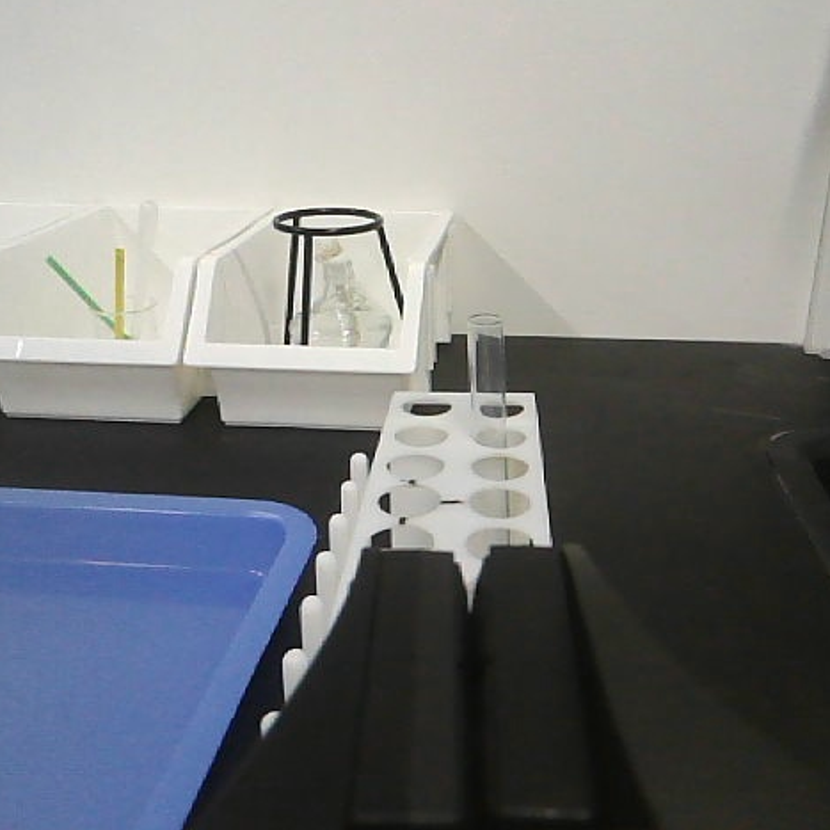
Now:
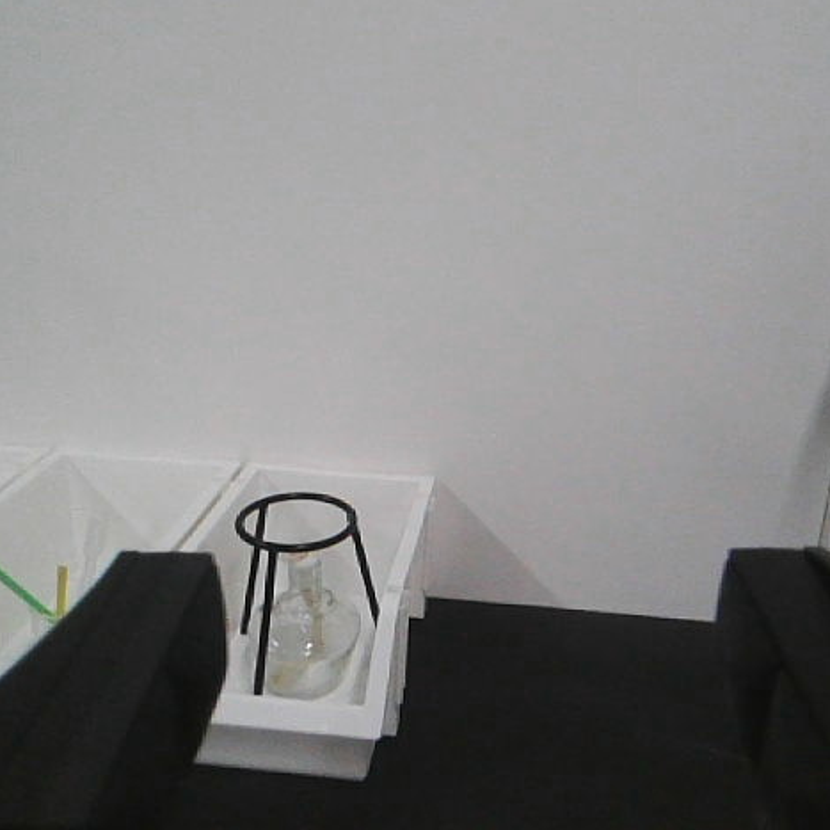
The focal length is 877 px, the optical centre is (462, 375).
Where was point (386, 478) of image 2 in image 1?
[408, 214]
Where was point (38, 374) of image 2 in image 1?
[79, 129]
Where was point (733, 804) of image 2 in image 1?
[735, 437]
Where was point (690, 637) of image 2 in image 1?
[698, 349]
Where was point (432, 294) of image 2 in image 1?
[443, 21]
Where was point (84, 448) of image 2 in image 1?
[126, 204]
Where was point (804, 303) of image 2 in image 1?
[798, 6]
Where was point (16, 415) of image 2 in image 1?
[62, 173]
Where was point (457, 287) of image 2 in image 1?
[467, 12]
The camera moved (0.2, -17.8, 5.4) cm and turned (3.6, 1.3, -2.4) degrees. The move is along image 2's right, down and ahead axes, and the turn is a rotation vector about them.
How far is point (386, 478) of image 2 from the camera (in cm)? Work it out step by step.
Same point in image 1: (408, 214)
Lens distortion: small
Without the rotation = (408, 214) rotated by (-3.6, -1.3, 2.4) degrees = (394, 268)
Disparity in y = 268 - 478 = -210 px
Pixels from centre = 268 - 375 = -107 px
Depth = (focal length * move down - pixels from centre * move ahead) / disparity = (877 * (-17.8) - (-107) * 5.4) / (-210) = (-15610.6 - (-577.8)) / (-210) = -15032.8 / (-210) = 71.6 cm
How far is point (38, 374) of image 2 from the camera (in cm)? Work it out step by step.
Same point in image 1: (79, 129)
Lens distortion: small
Without the rotation = (79, 129) rotated by (-3.6, -1.3, 2.4) degrees = (71, 169)
Disparity in y = 169 - 374 = -205 px
Pixels from centre = 169 - 375 = -206 px
Depth = (focal length * move down - pixels from centre * move ahead) / disparity = (877 * (-17.8) - (-206) * 5.4) / (-205) = (-15610.6 - (-1112.4)) / (-205) = -14498.2 / (-205) = 70.7 cm
